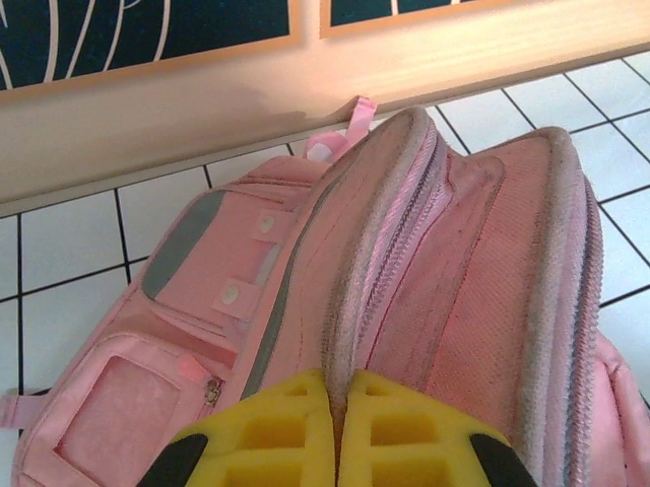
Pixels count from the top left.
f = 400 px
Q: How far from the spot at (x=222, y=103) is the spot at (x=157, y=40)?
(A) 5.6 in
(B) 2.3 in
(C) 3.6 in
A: (C) 3.6 in
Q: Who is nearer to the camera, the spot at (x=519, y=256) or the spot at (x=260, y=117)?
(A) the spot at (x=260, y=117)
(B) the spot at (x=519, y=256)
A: (B) the spot at (x=519, y=256)
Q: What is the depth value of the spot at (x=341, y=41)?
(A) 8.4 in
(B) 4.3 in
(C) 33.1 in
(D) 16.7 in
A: (D) 16.7 in
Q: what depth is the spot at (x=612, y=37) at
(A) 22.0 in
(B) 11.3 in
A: (A) 22.0 in
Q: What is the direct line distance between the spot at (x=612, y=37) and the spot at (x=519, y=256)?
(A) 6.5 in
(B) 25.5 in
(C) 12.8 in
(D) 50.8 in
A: (B) 25.5 in
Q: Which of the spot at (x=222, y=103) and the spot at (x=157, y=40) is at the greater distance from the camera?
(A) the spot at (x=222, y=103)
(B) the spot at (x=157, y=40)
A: (A) the spot at (x=222, y=103)
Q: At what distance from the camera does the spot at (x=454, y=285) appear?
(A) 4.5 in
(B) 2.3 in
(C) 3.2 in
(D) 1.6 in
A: (A) 4.5 in
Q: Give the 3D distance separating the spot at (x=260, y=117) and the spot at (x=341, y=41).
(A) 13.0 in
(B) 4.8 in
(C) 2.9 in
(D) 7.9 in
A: (B) 4.8 in
